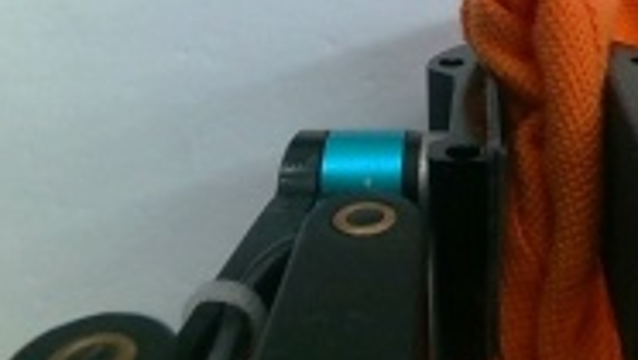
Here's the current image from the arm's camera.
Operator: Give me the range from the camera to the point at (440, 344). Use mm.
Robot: 84 mm.
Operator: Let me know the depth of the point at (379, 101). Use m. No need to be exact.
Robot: 0.12 m.
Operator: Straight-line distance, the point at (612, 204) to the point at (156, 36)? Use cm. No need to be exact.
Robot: 8 cm.
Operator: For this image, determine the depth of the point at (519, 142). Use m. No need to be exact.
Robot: 0.09 m.
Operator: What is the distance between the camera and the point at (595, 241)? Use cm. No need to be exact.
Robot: 9 cm.
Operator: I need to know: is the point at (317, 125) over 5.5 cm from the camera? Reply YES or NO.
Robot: YES.
